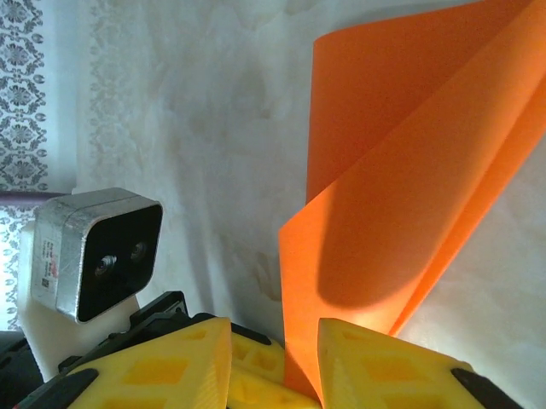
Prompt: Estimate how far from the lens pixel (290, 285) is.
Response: 11.3 cm

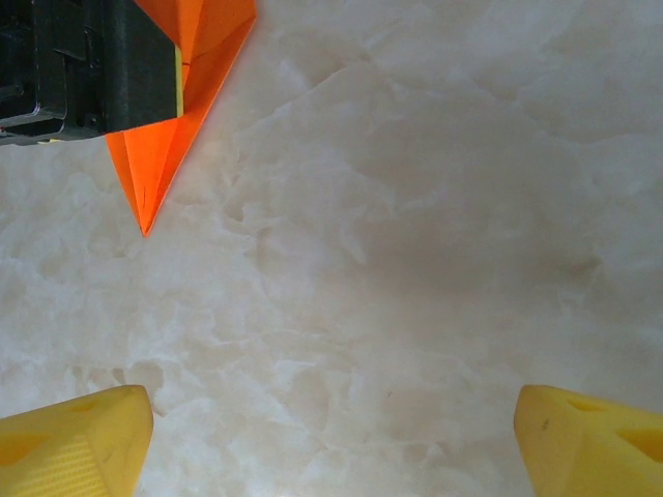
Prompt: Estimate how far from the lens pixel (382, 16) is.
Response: 18.8 cm

